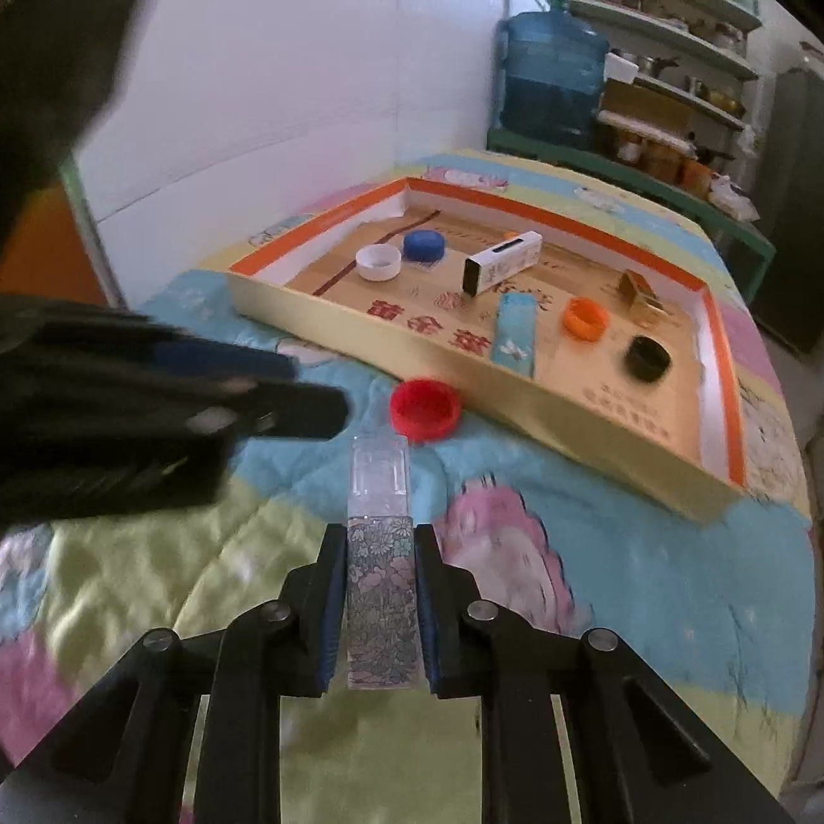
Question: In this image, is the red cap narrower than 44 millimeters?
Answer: yes

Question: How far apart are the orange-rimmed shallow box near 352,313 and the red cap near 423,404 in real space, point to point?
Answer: roughly 52 millimeters

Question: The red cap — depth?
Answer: roughly 176 millimeters

